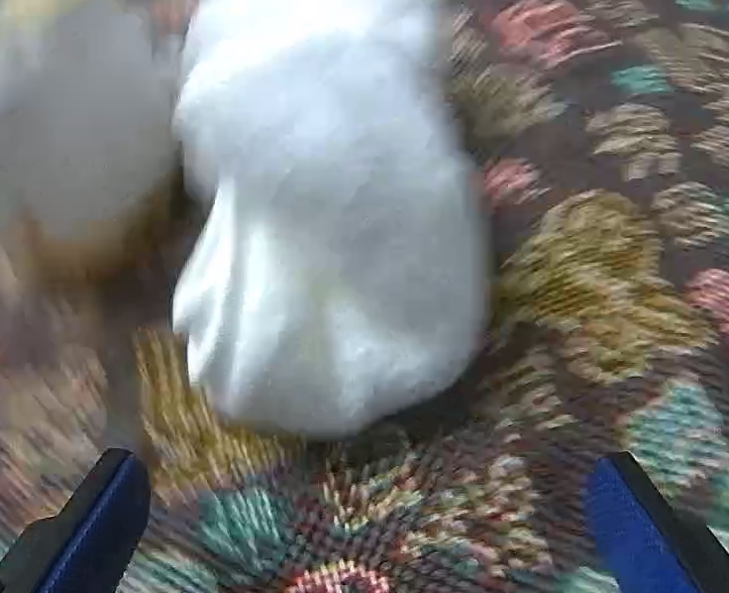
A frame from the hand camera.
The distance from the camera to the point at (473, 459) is 0.126 metres.
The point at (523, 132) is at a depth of 0.190 metres.
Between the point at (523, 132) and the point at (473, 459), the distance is 0.112 metres.
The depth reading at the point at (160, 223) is 0.193 metres.
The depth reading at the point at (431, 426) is 0.134 metres.
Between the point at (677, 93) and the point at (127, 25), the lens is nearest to the point at (127, 25).
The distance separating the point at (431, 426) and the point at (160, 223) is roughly 0.114 metres.
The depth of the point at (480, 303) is 0.129 metres.
